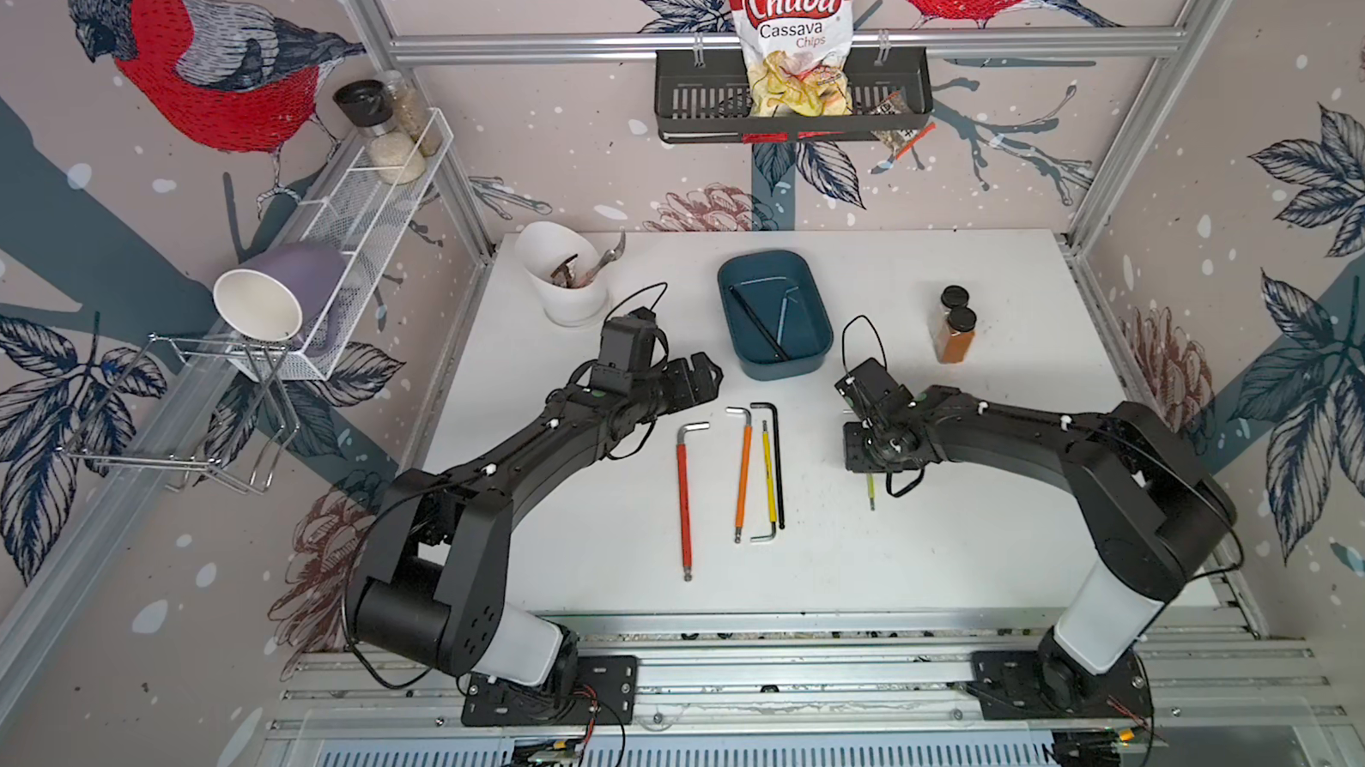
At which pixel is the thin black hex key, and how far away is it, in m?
(778, 350), 1.062 m
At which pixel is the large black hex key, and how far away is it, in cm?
(779, 477), 92.2 cm
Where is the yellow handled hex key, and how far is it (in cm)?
(766, 438), 96.3 cm
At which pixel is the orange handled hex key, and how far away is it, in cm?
(746, 465), 93.4 cm
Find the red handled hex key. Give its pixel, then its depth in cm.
(681, 444), 95.7 cm
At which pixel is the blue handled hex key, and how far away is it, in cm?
(780, 323), 109.9 cm
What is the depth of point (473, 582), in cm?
43.8
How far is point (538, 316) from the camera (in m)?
1.11
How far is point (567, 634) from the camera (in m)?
0.67
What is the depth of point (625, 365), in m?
0.71
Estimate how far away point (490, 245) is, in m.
1.26
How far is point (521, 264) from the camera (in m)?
0.99
